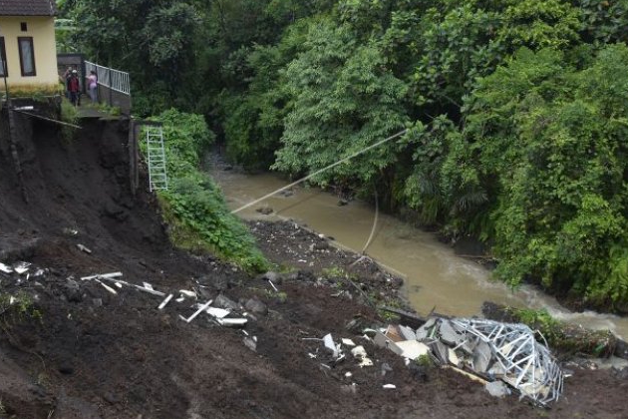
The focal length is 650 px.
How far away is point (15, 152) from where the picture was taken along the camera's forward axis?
46.1 feet

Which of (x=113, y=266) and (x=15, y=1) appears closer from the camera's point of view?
(x=113, y=266)

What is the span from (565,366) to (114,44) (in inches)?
944

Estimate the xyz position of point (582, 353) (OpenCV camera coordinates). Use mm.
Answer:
(6192, 3320, 14850)

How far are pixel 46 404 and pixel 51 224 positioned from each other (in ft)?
25.0

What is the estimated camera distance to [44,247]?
11.4 metres

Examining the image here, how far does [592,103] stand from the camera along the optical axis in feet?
57.4

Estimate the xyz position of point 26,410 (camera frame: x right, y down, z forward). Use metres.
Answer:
(-3.05, 2.13, 6.86)

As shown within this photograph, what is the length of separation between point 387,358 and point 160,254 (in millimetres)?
6544

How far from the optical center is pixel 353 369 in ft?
39.8

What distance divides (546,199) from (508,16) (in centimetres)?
729

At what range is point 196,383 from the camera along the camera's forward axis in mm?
9692

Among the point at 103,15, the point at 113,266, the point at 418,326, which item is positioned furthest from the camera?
the point at 103,15

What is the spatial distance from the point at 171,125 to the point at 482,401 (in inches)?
725

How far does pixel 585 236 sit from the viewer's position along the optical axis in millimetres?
16625

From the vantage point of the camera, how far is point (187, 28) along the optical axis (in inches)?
1142

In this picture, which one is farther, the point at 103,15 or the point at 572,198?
the point at 103,15

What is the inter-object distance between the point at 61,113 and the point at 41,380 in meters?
9.27

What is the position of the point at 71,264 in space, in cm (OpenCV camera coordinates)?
(-428, 98, 1143)

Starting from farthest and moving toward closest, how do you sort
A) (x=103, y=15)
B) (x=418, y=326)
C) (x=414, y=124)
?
(x=103, y=15), (x=414, y=124), (x=418, y=326)

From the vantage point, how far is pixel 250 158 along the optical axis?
32.0 metres

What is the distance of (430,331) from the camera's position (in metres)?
13.8
